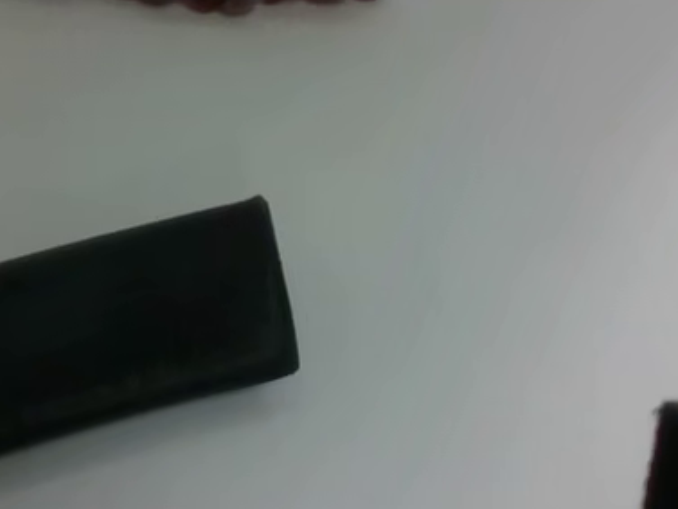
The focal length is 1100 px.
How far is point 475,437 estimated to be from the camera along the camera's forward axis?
42.3cm

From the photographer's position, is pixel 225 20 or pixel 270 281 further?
pixel 225 20

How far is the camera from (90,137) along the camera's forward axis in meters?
0.49

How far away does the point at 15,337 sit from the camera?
0.39 m

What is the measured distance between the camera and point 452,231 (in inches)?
19.03

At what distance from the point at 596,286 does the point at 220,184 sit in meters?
0.17

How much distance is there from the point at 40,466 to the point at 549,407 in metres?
0.20

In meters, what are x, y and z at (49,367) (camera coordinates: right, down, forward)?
(-0.101, 0.040, 0.381)

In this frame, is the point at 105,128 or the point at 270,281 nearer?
the point at 270,281

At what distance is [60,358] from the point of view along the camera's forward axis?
38.3 centimetres

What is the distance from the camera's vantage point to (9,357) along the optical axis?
38.2 centimetres

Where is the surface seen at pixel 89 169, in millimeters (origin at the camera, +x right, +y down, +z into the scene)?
(-109, -37, 476)

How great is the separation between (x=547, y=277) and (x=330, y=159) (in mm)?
109

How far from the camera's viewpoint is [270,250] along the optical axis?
41.2 centimetres

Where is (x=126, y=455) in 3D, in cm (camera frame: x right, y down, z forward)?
(-7.7, 7.3, 39.9)

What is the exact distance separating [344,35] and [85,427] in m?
0.26

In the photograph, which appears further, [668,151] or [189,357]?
[668,151]

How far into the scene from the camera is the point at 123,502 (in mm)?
388

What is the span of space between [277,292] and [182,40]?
0.593ft

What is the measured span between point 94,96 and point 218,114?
2.27 inches

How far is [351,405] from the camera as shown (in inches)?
16.67
